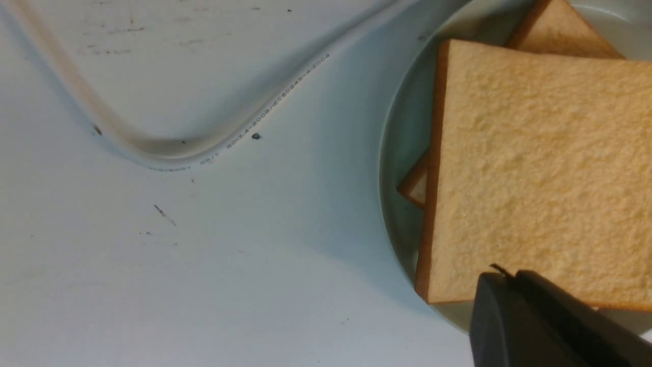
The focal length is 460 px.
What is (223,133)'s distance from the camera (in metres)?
0.233

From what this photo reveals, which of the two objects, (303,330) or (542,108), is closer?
(542,108)

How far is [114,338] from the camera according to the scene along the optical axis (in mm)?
244

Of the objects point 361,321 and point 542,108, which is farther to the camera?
point 361,321

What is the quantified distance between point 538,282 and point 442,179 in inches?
3.82

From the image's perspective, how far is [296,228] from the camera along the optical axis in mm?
240

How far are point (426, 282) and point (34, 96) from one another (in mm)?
210

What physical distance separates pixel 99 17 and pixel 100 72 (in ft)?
0.086

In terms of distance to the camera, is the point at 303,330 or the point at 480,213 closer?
the point at 480,213

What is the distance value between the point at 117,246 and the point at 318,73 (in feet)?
0.446

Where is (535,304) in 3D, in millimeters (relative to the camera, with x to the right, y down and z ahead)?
(44, 25, 99)

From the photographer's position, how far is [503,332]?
0.091 m

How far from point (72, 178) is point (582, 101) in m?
0.244

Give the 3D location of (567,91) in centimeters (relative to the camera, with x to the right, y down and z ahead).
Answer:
(10.3, -4.2, 20.0)

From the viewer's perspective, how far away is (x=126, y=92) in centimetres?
23.0

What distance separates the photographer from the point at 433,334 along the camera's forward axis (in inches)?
9.78

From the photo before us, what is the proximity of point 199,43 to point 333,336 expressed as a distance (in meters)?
0.166

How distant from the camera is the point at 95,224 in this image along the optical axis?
0.776 ft

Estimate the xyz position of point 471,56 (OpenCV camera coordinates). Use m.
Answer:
(0.061, -0.057, 0.198)

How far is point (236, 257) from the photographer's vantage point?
0.790 feet

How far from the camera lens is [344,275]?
0.243 m
